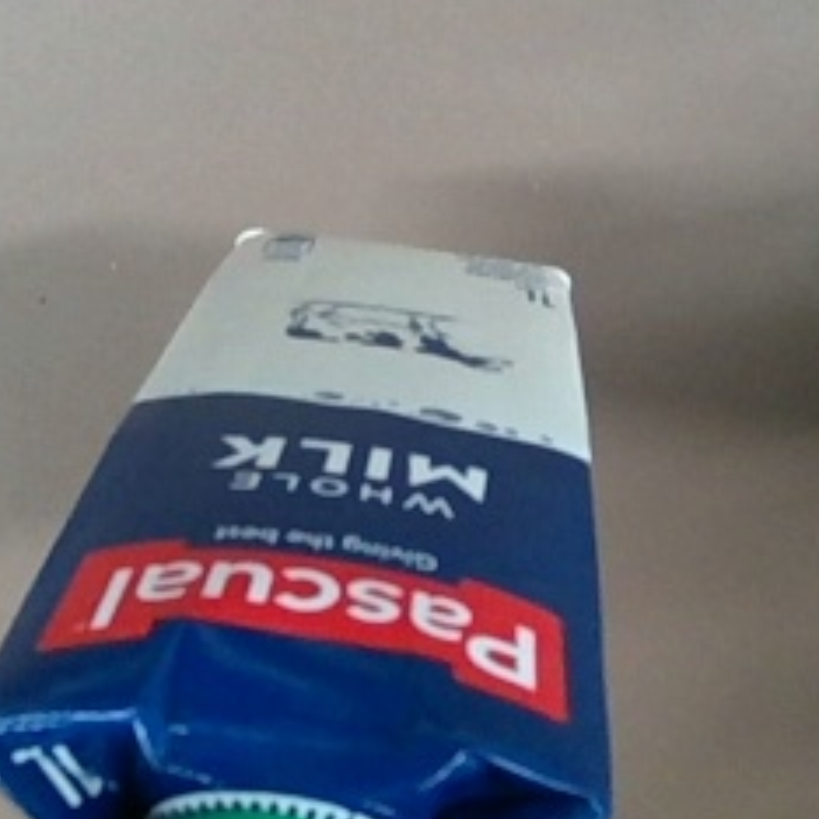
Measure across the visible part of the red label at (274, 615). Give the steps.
Physical size ≈ 5.4 cm
Endpoints: (72, 588), (561, 655)
Size in the image = √((561 - 72)² + (655 - 588)²) = 494 px
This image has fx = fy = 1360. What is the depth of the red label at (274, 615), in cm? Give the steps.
Distance from the camera = focal length · physical size / size in the image = 1360 · 5.4 / 494 = 14.9 cm
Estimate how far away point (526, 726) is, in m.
0.132
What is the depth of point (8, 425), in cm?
45.2
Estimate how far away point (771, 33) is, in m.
0.410
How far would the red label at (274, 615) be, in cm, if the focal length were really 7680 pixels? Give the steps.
Distance from the camera = focal length · physical size / size in the image = 7680 · 5.4 / 494 = 84.0 cm
